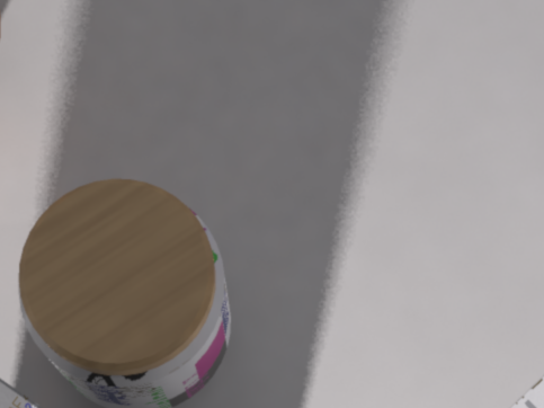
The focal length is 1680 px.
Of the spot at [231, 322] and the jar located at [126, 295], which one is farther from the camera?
spot at [231, 322]
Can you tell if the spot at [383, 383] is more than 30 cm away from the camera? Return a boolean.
true
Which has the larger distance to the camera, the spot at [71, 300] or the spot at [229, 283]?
spot at [229, 283]
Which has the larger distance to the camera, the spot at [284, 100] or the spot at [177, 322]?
spot at [284, 100]
